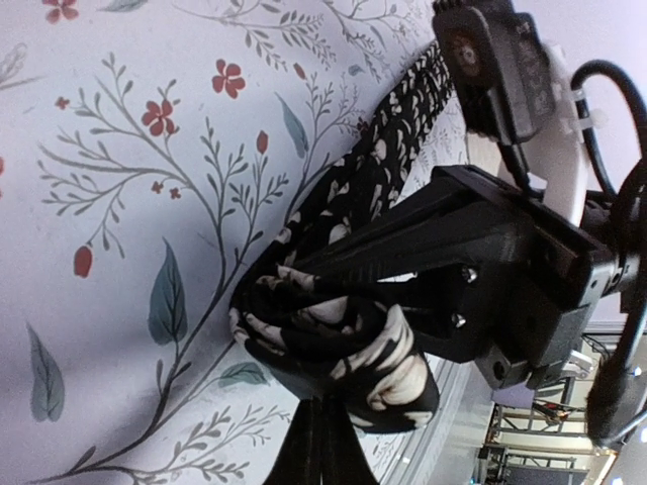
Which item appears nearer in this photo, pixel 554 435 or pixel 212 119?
pixel 212 119

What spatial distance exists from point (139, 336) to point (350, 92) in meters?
0.17

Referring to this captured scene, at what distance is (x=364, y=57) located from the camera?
0.701 feet

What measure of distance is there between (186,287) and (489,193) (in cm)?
11.7

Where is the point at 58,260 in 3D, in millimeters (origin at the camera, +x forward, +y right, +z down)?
(71, -68, 6)

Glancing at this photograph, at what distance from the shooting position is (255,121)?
0.431 feet

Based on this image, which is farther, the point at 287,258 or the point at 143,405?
the point at 287,258

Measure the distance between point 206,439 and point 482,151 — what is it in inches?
19.59

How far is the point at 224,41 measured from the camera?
117 millimetres

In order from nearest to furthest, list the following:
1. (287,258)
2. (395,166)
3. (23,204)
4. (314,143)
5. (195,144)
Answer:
(23,204) → (195,144) → (287,258) → (314,143) → (395,166)

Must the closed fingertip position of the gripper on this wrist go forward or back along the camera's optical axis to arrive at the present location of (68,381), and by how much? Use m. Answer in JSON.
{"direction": "back", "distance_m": 0.024}

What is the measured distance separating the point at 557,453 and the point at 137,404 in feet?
17.38

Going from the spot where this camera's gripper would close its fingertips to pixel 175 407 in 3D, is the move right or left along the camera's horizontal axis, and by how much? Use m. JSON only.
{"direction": "left", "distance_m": 0.048}

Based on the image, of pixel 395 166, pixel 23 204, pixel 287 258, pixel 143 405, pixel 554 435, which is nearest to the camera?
pixel 23 204

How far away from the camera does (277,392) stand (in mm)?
136

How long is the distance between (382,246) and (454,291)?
3.4 cm

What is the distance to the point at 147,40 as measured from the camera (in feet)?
0.30

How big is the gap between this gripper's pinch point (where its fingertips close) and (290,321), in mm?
29

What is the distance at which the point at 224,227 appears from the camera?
0.12m

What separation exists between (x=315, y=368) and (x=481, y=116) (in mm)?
99

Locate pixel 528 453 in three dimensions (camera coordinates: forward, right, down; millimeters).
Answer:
(3406, 2770, 2877)

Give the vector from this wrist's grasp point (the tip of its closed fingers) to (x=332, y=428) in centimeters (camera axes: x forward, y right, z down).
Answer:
(-2.0, 0.2, -0.6)

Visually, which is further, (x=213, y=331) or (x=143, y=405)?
(x=213, y=331)

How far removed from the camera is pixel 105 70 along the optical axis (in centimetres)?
8.0

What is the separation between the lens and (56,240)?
71mm

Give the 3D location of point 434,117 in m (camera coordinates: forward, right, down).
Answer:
(0.327, 0.117, -0.123)

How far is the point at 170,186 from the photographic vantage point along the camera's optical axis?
10.1 centimetres
